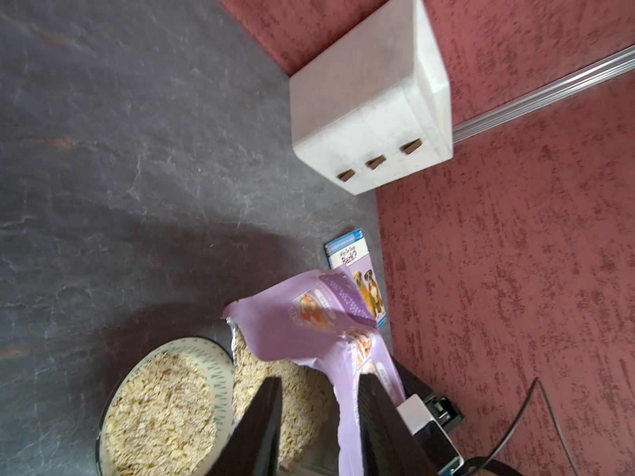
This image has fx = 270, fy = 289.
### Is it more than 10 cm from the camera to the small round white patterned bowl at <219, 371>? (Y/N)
Y.

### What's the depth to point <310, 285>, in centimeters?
Around 25.9 cm.

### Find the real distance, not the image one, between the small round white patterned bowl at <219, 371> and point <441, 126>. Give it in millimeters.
Around 571 mm.

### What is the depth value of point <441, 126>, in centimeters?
Around 55.4 cm.

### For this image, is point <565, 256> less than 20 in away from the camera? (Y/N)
N.

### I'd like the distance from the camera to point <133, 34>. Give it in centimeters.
Around 32.6 cm.

